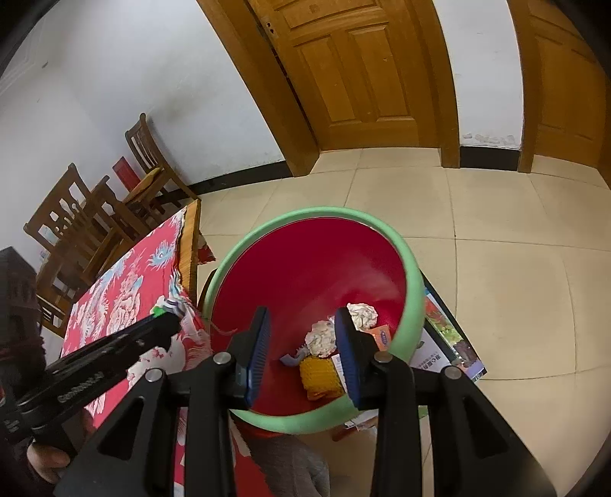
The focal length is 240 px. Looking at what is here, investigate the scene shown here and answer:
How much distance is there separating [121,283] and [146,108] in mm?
1692

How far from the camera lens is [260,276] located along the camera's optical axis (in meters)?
0.33

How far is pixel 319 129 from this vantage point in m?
1.36

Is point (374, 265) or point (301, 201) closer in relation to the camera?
point (374, 265)

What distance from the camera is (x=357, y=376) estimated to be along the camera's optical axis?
7.2 centimetres

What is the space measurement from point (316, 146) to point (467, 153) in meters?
0.95

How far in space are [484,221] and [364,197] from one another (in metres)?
0.57

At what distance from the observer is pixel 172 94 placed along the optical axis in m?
1.12

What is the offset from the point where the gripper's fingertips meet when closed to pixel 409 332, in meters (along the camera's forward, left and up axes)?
(0.012, -0.071, -0.017)

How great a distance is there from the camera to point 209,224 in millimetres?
1503

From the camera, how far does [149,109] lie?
124.6 centimetres

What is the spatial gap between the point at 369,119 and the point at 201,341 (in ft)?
4.55

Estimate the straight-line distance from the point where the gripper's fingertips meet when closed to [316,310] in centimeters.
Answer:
29.2

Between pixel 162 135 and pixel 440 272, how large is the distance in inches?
79.15

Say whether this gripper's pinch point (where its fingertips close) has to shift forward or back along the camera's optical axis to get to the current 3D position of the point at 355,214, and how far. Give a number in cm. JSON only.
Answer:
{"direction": "forward", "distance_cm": 12.1}

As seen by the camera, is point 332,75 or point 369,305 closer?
point 369,305

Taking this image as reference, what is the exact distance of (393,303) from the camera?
0.34 metres

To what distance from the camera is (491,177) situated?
0.83m

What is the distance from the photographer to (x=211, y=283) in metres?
0.28

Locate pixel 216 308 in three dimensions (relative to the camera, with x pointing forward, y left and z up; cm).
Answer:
(27.8, 11.0, -6.9)

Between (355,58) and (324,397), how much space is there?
138.7cm

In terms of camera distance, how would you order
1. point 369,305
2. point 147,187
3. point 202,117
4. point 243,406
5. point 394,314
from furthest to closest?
point 147,187
point 202,117
point 369,305
point 394,314
point 243,406

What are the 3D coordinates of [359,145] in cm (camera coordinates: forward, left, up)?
(133.3, -35.5, 67.5)

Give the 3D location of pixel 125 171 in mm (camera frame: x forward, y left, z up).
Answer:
(1717, 1751, 811)

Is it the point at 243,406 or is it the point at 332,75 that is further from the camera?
the point at 332,75

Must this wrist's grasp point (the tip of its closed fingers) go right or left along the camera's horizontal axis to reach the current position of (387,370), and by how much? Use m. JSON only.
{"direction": "right", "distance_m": 0.028}

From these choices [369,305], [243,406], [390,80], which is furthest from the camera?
[390,80]
